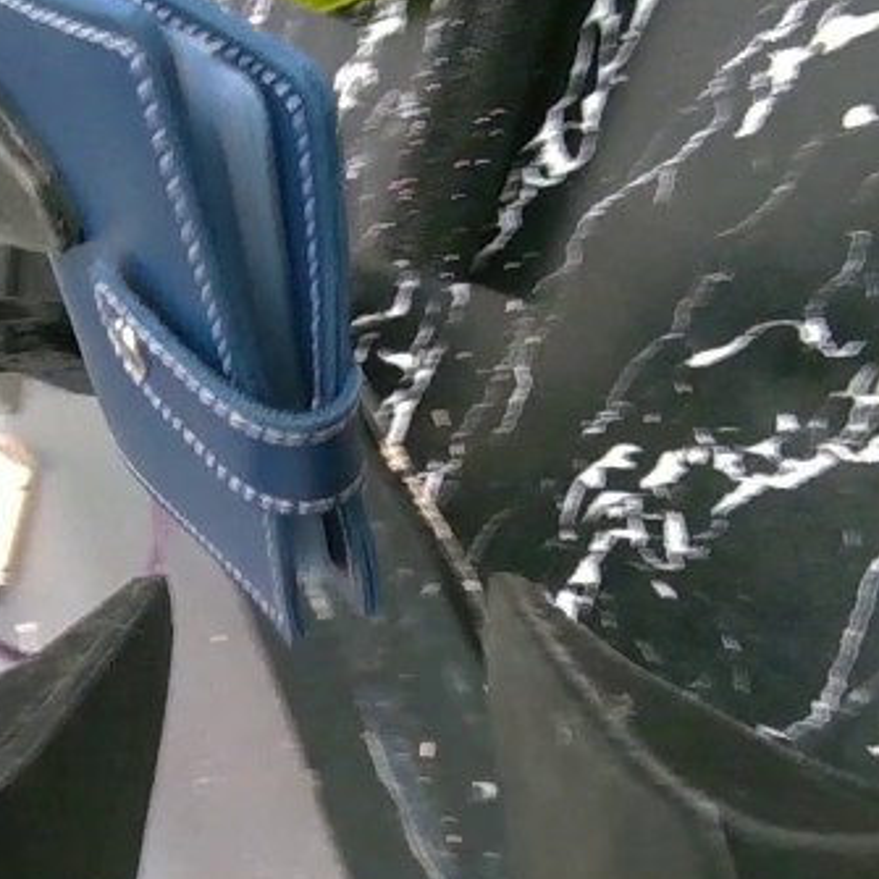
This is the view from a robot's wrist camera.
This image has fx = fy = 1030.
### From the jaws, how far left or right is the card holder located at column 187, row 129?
Left by 16 millimetres.

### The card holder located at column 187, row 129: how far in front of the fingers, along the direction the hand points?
Approx. 22 millimetres.

